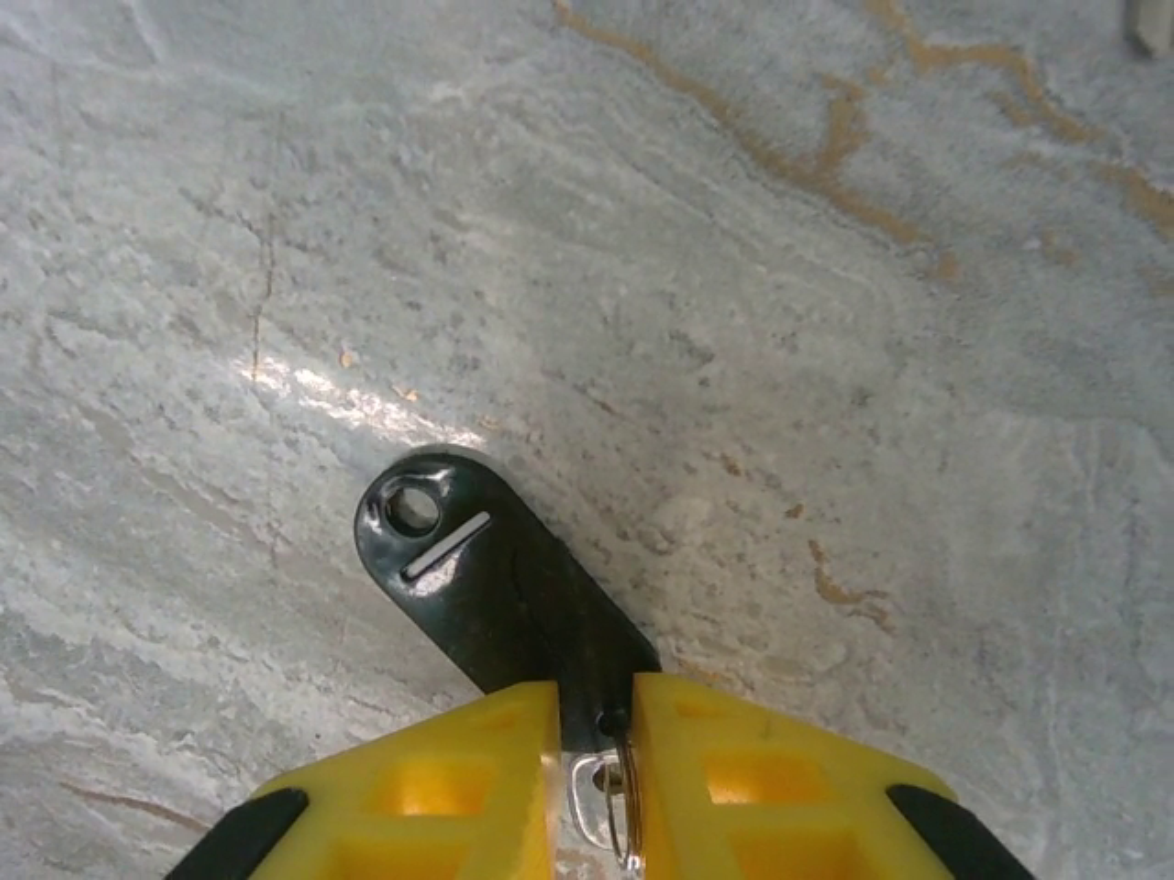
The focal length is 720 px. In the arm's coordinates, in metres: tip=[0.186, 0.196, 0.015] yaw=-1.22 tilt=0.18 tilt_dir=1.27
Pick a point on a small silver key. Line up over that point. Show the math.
Small silver key: at (597, 800)
Going straight down, the gripper lands at: (599, 704)
Error right in the picture ≈ -0.001 m
Error up in the picture ≈ -0.020 m
Picture right, in the arm's axes = (cos(yaw), sin(yaw)) = (cos(-1.22), sin(-1.22)) = (0.344, -0.939)
Picture up, in the arm's axes = (-sin(yaw), cos(yaw)) = (0.939, 0.344)
Move = error right * picture right + error up * picture up = -0.001 * (0.344, -0.939) + (-0.020) * (0.939, 0.344) = (-0.019, -0.006) m
New position = tip + move = (0.186, 0.196) + (-0.019, -0.006) = (0.167, 0.190) m
Distance to move = sqrt((-0.019)^2 + (-0.006)^2) = 0.01992 m
Lined up already (within 0.02 m)? 0.01992 < 0.02, so yes
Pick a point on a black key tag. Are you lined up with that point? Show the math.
Black key tag: at (479, 571)
Going straight down, the gripper lands at: (599, 704)
Error right in the picture ≈ -0.014 m
Error up in the picture ≈ 0.019 m
Picture right, in the arm's axes = (cos(yaw), sin(yaw)) = (cos(-1.22), sin(-1.22)) = (0.344, -0.939)
Picture up, in the arm's axes = (-sin(yaw), cos(yaw)) = (0.939, 0.344)
Move = error right * picture right + error up * picture up = -0.014 * (0.344, -0.939) + 0.019 * (0.939, 0.344) = (0.013, 0.020) m
New position = tip + move = (0.186, 0.196) + (0.013, 0.020) = (0.199, 0.216) m
Distance to move = sqrt(0.013^2 + 0.020^2) = 0.024 m
Lined up (within 0.02 m)? 0.024 >= 0.02, so no
